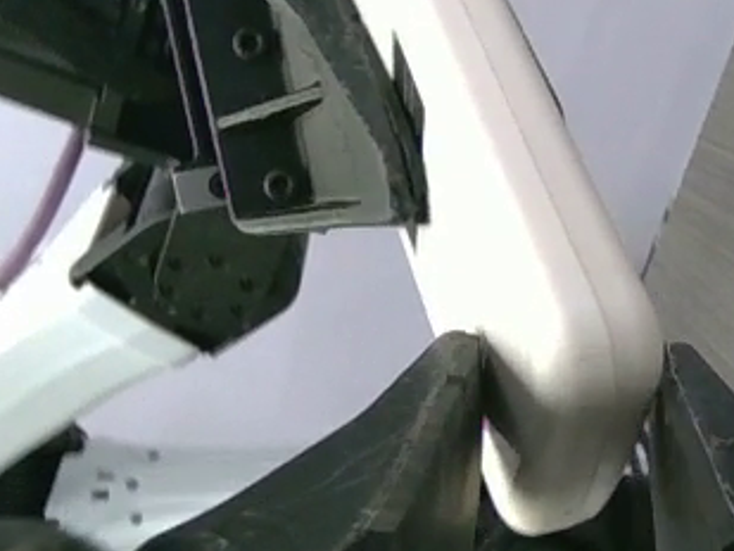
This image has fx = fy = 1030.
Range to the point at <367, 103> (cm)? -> 16.6 cm.
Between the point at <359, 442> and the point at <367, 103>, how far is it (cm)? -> 7.7 cm.
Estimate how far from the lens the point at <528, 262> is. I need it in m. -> 0.119 m.
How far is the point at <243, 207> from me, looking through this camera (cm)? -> 22.9 cm.
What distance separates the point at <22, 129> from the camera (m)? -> 0.742 m.
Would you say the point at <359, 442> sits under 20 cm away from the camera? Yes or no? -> Yes.
